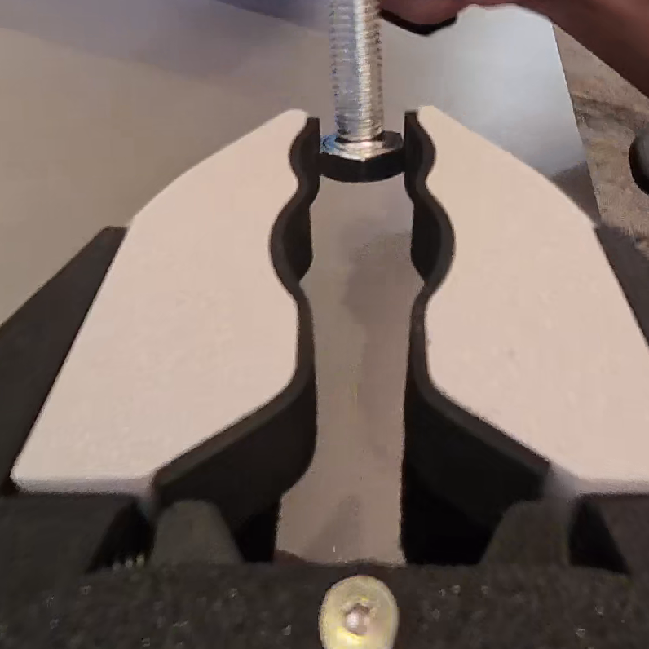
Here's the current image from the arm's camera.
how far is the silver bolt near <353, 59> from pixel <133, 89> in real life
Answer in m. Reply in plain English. It comes to 0.214m.
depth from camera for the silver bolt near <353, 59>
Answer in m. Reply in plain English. That's 0.111m.
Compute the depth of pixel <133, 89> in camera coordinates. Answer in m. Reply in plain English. Roughly 0.293m from the viewpoint.
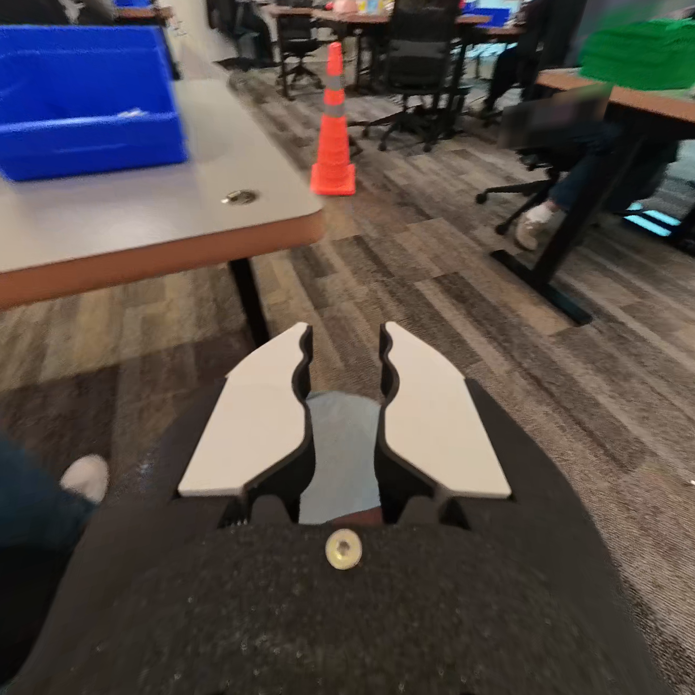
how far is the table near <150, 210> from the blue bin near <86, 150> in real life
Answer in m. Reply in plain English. It comes to 0.118m.
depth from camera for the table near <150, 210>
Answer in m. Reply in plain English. That's 0.290m.
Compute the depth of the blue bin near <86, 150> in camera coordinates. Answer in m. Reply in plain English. Roughly 0.315m from the viewpoint.
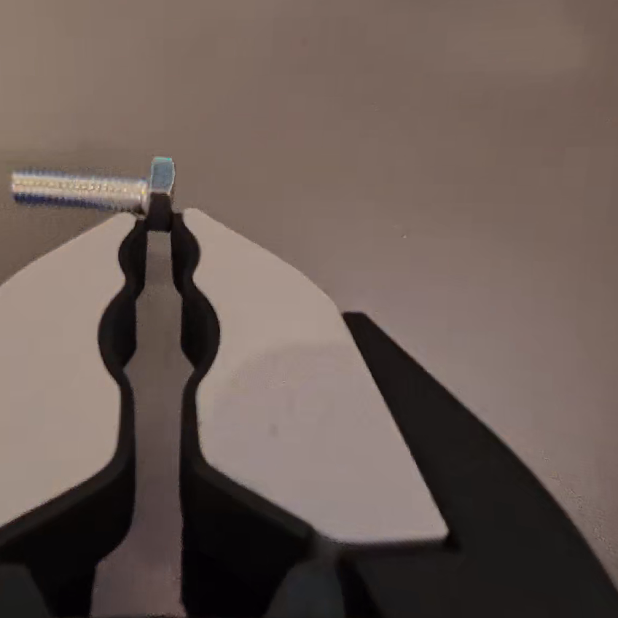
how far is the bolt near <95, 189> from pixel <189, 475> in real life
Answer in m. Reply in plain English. It comes to 0.075m.
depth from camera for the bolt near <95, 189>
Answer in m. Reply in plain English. That's 0.122m.
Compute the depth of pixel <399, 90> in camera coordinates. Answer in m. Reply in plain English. Roughly 0.214m from the viewpoint.
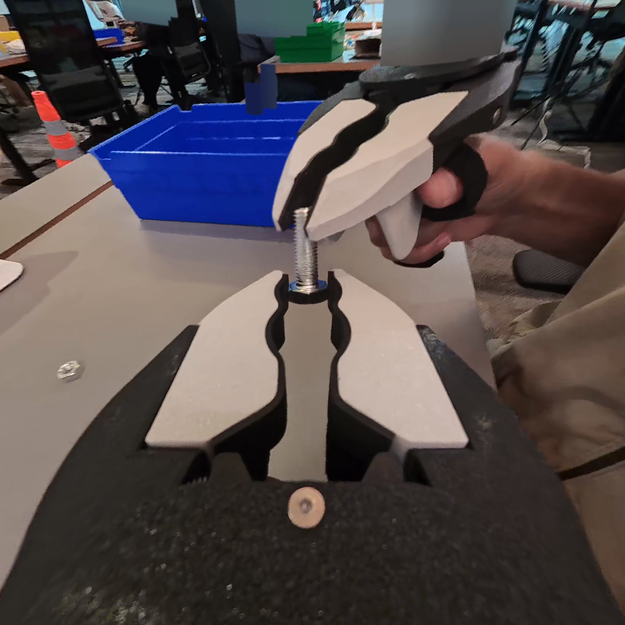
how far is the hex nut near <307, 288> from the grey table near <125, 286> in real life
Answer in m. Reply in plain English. It comes to 0.309m.
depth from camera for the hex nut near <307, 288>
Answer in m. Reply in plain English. That's 0.123m.
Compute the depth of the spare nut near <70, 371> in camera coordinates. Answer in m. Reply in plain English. Roughly 0.265m from the viewpoint.
